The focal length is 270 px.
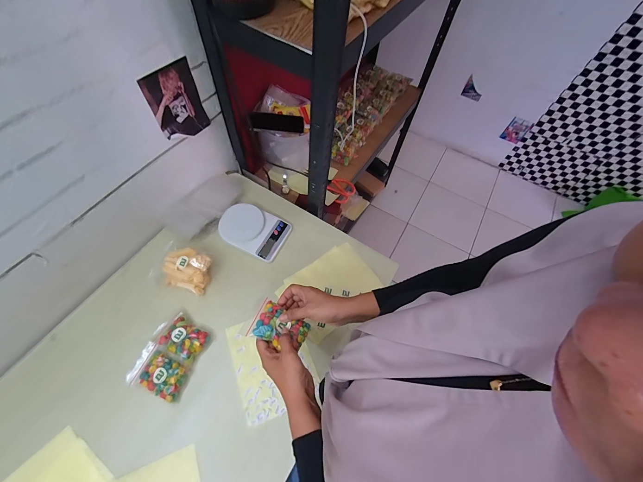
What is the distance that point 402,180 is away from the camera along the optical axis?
1814mm

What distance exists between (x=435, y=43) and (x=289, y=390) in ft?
4.423

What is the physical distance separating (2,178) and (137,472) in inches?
21.80

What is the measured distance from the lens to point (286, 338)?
0.472m

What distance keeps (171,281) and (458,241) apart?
5.076 ft

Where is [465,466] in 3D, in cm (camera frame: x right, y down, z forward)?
(9.5, 14.8, 18.0)

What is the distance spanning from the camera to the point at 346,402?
0.293m

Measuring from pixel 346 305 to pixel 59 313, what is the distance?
2.203 ft

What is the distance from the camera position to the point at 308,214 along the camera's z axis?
795 millimetres

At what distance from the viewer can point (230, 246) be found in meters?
0.724

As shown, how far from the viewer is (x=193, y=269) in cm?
64.6

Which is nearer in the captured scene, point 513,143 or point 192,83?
point 192,83

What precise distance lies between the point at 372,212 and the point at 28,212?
1.440 metres

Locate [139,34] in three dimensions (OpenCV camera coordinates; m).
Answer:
(-0.308, -0.348, 0.461)

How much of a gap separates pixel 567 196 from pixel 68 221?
251.4 centimetres

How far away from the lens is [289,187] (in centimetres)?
94.4

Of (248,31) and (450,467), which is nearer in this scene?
(450,467)

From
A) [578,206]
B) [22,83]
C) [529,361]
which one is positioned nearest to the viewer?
[529,361]

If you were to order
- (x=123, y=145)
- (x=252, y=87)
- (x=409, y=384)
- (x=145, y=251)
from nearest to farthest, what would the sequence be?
(x=409, y=384), (x=123, y=145), (x=145, y=251), (x=252, y=87)

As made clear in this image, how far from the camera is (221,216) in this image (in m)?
0.729

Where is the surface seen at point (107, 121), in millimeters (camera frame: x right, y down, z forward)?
(-391, -218, 498)

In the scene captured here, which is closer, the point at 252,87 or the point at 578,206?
the point at 252,87

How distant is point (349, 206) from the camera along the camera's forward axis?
1.534 meters
